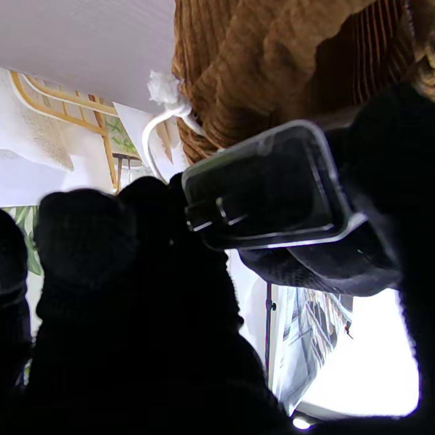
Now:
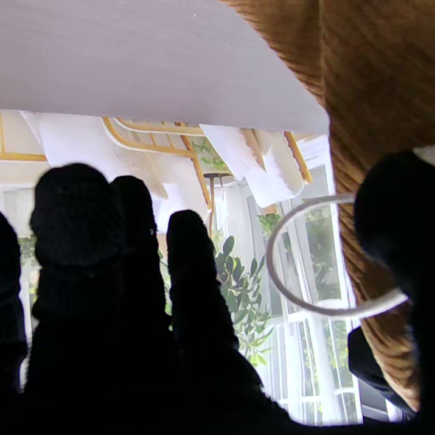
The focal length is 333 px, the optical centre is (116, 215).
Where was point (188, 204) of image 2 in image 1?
[94, 180]
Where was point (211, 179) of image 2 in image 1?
[119, 160]
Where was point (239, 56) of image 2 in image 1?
[148, 25]
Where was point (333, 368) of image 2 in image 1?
hidden
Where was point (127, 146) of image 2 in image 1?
[36, 109]
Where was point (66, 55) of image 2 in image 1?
out of view
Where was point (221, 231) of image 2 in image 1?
hidden
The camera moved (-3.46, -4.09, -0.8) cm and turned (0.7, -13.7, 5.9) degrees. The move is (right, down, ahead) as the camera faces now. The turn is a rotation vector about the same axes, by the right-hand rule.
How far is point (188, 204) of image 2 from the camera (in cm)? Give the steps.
In image 1: (94, 180)
Lens distortion: small
With the camera's turn undone = (94, 180) rotated by (-0.7, 13.7, -5.9) degrees = (171, 182)
Shift in y = 182 - 204 = -22 px
Pixels from centre = 182 - 215 = -33 px
Depth = (focal length × move down - pixels from centre × move ahead) / shift = (333 × (-4.09) - (-33) × (-0.8)) / (-22) = (-1361.97 - 26.4) / (-22) = -1388.37 / (-22) = 63.1 cm
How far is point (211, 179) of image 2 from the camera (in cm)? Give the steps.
In image 1: (119, 160)
Lens distortion: small
With the camera's turn undone = (119, 160) rotated by (-0.7, 13.7, -5.9) degrees = (194, 158)
Shift in y = 158 - 179 = -21 px
Pixels from centre = 158 - 215 = -57 px
Depth = (focal length × move down - pixels from centre × move ahead) / shift = (333 × (-4.09) - (-57) × (-0.8)) / (-21) = (-1361.97 - 45.6) / (-21) = -1407.57 / (-21) = 67.0 cm
